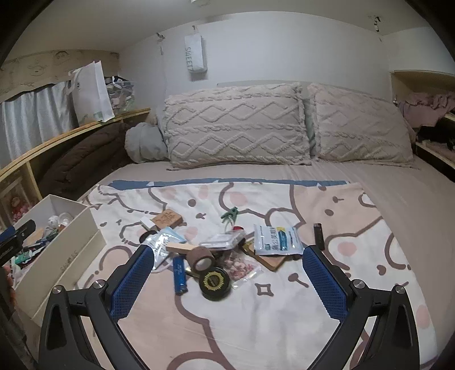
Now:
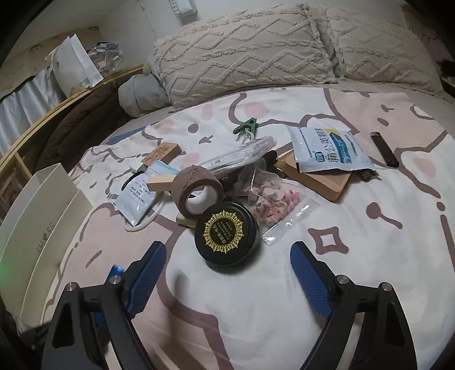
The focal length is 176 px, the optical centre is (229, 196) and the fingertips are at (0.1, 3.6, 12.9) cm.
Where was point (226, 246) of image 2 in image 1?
[215, 287]
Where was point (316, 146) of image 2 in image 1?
[267, 240]
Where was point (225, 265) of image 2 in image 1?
[213, 297]
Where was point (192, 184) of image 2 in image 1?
[201, 258]
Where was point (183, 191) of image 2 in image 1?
[195, 260]
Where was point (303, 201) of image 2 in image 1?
[254, 269]
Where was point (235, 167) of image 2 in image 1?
[222, 249]
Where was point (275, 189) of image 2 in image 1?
[241, 262]
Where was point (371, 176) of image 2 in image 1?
[300, 257]
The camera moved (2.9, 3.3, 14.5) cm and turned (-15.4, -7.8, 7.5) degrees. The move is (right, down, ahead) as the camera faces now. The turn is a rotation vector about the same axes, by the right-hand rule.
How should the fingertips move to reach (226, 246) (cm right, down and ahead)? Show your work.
In image 1: (215, 287)
Lens distortion: noticeable, but triangulation still works here
With the camera's turn undone = (215, 287) rotated by (15.4, 7.8, -7.5) degrees = (247, 233)
Parallax in x = 247 - 226 = 21 px
Pixels from centre = 247 - 229 = 18 px
Depth = (focal length · move right - pixels from centre · move ahead) / parallax = (176 · 2.9 - 18 · 14.5) / 21 = (510.4 - 261) / 21 = 249.4 / 21 = 11.9 cm
Right of the camera = (x - centre x) · depth / focal length = (226 - 229) · 11.9 / 176 = -0.2 cm
Down from the camera = (y - centre y) · depth / focal length = (246 - 196) · 11.9 / 176 = 3.4 cm
Offset = (right, down, depth) - fingertips = (-0.2, 3.4, 11.9) - (0.1, 3.6, 12.9) = (-0.3, -0.2, -1.0) cm
Between the fingers? yes
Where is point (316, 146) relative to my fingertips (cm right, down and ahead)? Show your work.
In image 1: (267, 240)
Lens distortion: too large to triangulate
Depth ≈ 14.9 cm
Right of the camera ≈ 8.4 cm
Down from the camera ≈ -4.8 cm
Offset = (right, down, depth) - fingertips = (8.4, -4.8, 14.9) - (0.1, 3.6, 12.9) = (8.3, -8.4, 2.0) cm
Between the fingers? no
